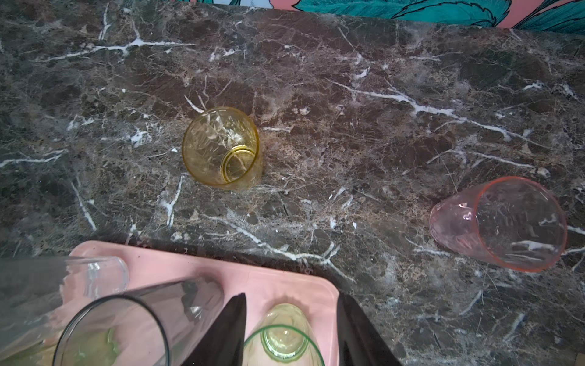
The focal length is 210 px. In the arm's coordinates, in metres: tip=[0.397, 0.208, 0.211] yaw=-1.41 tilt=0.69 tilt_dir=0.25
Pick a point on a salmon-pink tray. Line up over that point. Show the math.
Salmon-pink tray: pixel (269, 286)
Going straight down, the gripper lands at: (298, 261)
Error right in the image ≈ -0.039 m
Error up in the image ≈ -0.029 m
Image right, in the arm's axes = (cos(yaw), sin(yaw)) = (cos(-1.41), sin(-1.41)) = (0.160, -0.987)
Image up, in the arm's axes = (-sin(yaw), cos(yaw)) = (0.987, 0.160)
Move = error right × image right + error up × image up = -0.039 × (0.160, -0.987) + (-0.029) × (0.987, 0.160) = (-0.035, 0.034) m
New position = tip + move = (0.397, 0.208) + (-0.035, 0.034) = (0.362, 0.242) m
Distance to move = √((-0.035)² + 0.034²) = 0.049 m
Already lined up (within 0.02 m)? 0.049 ≥ 0.02, so no
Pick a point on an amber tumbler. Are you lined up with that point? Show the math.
Amber tumbler: pixel (210, 135)
Going straight down, the gripper lands at: (298, 261)
Error right in the image ≈ -0.103 m
Error up in the image ≈ 0.144 m
Image right, in the arm's axes = (cos(yaw), sin(yaw)) = (cos(-1.41), sin(-1.41)) = (0.160, -0.987)
Image up, in the arm's axes = (-sin(yaw), cos(yaw)) = (0.987, 0.160)
Move = error right × image right + error up × image up = -0.103 × (0.160, -0.987) + 0.144 × (0.987, 0.160) = (0.126, 0.125) m
New position = tip + move = (0.397, 0.208) + (0.126, 0.125) = (0.523, 0.333) m
Distance to move = √(0.126² + 0.125²) = 0.177 m
Lined up (within 0.02 m)? 0.177 ≥ 0.02, so no
